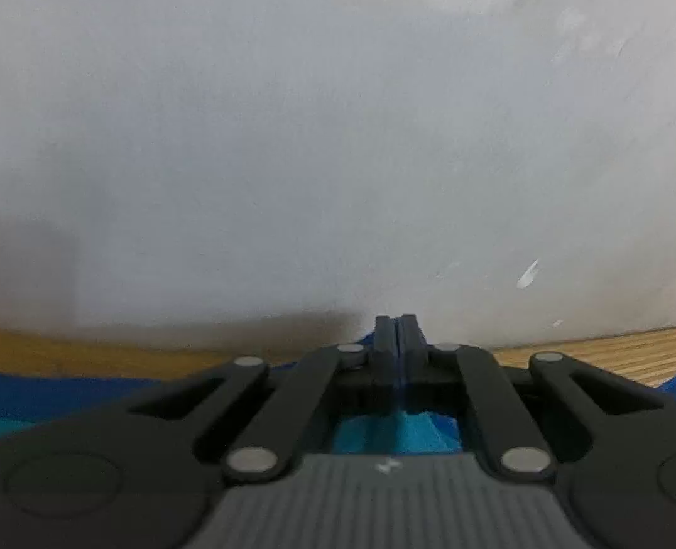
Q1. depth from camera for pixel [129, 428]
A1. 71 millimetres

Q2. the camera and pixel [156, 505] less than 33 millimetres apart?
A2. No

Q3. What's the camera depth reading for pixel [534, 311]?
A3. 206 millimetres

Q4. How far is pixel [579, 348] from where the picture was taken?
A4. 228 millimetres

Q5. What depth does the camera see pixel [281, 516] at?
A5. 54 millimetres

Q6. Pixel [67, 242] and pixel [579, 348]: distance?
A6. 248 millimetres

